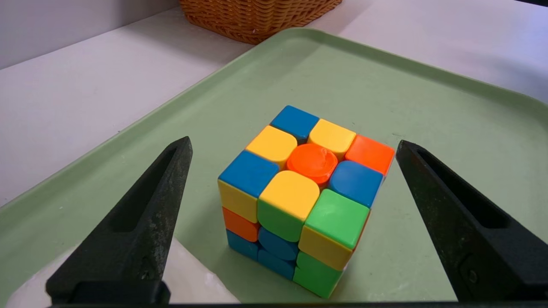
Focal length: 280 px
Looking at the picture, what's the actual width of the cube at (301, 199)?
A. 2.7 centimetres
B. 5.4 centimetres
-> B
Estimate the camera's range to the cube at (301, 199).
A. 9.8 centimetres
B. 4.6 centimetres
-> A
